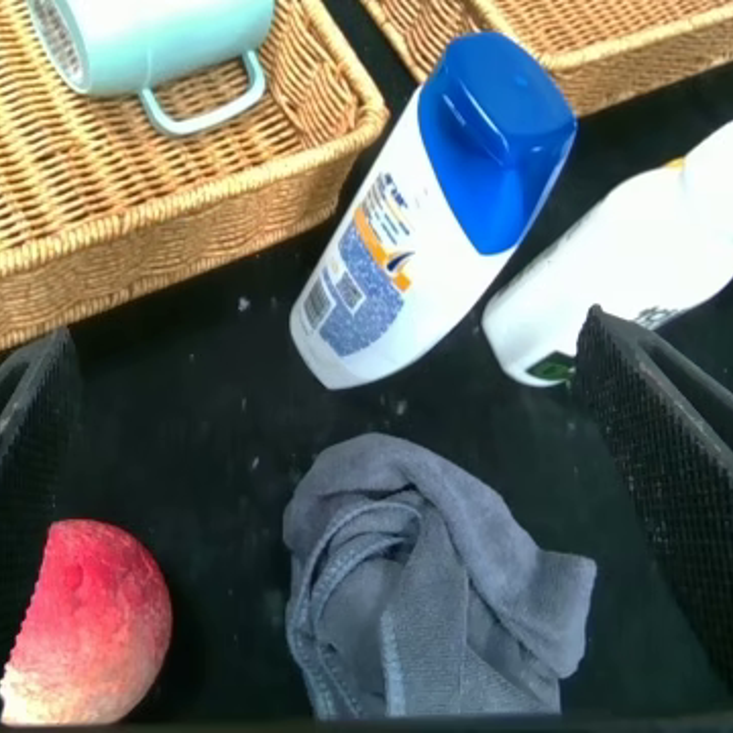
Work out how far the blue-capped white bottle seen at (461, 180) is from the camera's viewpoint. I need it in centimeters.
18.7 cm
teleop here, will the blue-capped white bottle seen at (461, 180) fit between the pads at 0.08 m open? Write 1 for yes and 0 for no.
1
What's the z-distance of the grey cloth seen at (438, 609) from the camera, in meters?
0.219 m
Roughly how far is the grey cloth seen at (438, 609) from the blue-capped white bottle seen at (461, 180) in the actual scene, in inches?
5.4 in
